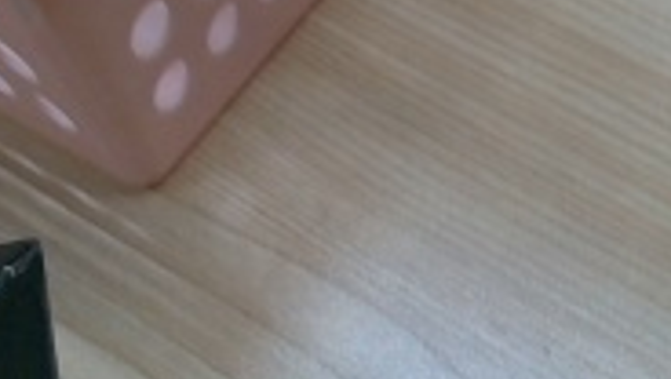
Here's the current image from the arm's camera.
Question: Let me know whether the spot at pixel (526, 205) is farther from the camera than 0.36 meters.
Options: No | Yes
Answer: No

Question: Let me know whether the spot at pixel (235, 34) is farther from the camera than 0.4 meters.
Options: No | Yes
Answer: No

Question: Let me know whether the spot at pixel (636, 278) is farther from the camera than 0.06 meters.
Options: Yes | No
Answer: Yes

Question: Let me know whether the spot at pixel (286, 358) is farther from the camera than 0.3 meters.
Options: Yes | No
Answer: No

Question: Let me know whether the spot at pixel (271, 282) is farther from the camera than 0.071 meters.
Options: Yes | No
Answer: Yes

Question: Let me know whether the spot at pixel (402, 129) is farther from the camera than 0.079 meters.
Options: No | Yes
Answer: Yes

